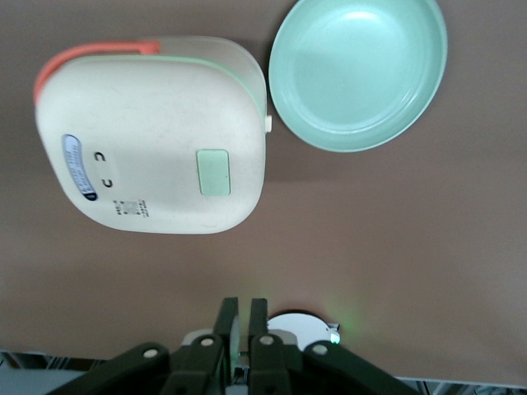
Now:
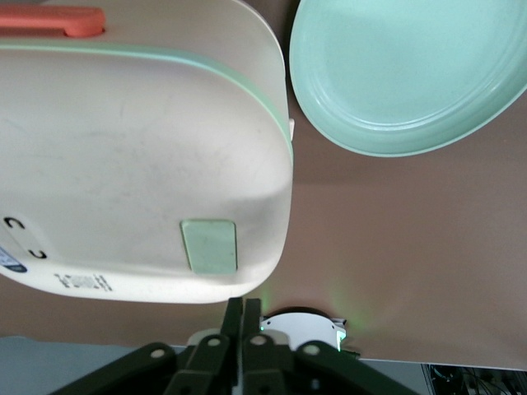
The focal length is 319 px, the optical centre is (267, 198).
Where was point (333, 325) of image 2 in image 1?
[327, 328]
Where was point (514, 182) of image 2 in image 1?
[453, 175]
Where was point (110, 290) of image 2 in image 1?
[147, 216]
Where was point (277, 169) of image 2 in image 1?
[251, 118]
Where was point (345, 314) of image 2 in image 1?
[338, 318]
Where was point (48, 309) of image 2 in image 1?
[70, 318]
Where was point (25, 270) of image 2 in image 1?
[95, 198]
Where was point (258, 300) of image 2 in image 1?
on the gripper
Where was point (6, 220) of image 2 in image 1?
[96, 154]
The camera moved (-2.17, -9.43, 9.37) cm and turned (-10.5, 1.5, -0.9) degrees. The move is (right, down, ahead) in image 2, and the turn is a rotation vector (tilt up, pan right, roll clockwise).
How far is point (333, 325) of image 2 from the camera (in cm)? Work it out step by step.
In image 1: (327, 328)
Lens distortion: small
Without the rotation = (327, 328) rotated by (10.5, -1.5, 0.9) degrees = (314, 264)
Shift in y = 264 - 325 = -61 px
Pixels from centre = 264 - 198 = 66 px
Depth = (focal length × move down - pixels from centre × move ahead) / shift = (319 × (-9.43) - 66 × 9.37) / (-61) = (-3008.17 - 618.42) / (-61) = -3626.59 / (-61) = 59.5 cm
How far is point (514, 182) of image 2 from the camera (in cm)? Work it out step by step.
In image 1: (453, 175)
Lens distortion: small
Without the rotation = (453, 175) rotated by (10.5, -1.5, 0.9) degrees = (448, 119)
Shift in x = 448 - 514 = -66 px
Pixels from centre = 448 - 267 = 181 px
Depth = (focal length × move right - pixels from centre × move ahead) / shift = (319 × (-2.17) - 181 × 9.37) / (-66) = (-692.23 - 1695.97) / (-66) = -2388.2 / (-66) = 36.2 cm
